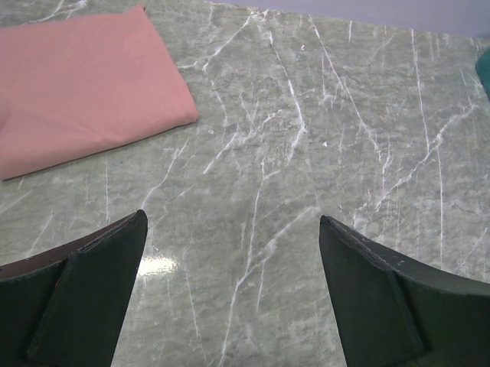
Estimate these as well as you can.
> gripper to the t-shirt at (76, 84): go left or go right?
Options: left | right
left
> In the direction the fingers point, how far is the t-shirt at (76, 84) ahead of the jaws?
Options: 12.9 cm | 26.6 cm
26.6 cm
